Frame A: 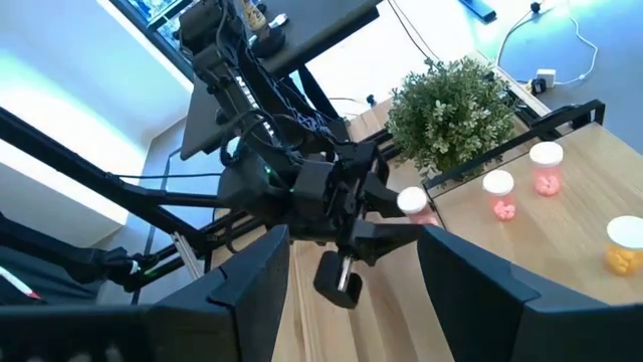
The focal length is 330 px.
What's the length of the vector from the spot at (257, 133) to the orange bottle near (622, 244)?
About 0.352 m apart.

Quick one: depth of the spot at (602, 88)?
1.421 m or so.

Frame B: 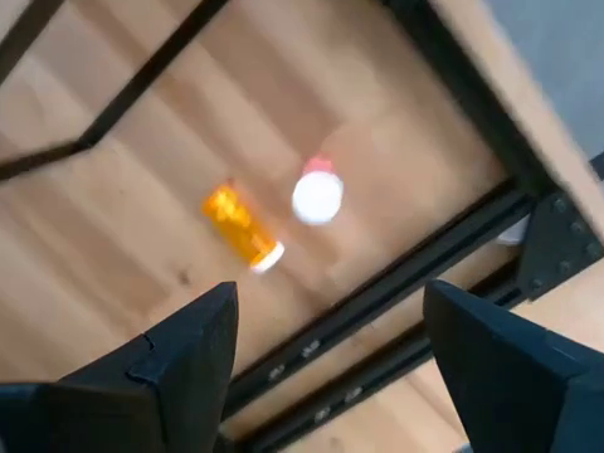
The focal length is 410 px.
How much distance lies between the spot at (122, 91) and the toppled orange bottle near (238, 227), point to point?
I get 0.118 m.

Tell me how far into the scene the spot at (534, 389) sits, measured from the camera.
Somewhere near 0.065 m.

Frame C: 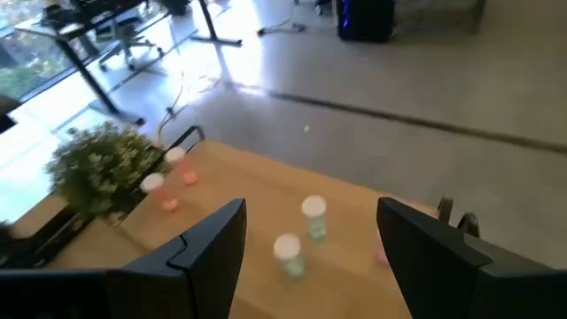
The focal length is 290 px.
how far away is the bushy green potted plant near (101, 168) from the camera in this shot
About 0.461 m.

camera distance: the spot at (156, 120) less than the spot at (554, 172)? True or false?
False

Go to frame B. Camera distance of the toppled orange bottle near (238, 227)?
That's 0.285 m.

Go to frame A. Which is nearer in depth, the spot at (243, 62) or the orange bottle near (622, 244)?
Closer: the orange bottle near (622, 244)

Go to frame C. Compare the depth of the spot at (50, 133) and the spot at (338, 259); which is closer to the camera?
the spot at (338, 259)

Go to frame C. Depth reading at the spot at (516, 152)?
1.547 m or so.

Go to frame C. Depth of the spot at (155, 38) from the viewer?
Roughly 3.336 m from the viewpoint.

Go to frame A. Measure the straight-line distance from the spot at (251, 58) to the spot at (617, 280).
About 0.514 m.

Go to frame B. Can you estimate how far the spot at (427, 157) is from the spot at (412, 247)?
Looks like 0.067 m.

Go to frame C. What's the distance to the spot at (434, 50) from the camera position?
2.341 m from the camera.

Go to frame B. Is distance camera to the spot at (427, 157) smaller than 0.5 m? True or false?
True

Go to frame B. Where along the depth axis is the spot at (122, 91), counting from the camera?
About 0.268 m from the camera.

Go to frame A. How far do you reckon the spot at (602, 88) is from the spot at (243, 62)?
approx 1.641 m

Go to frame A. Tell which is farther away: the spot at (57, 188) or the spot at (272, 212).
It would be the spot at (57, 188).

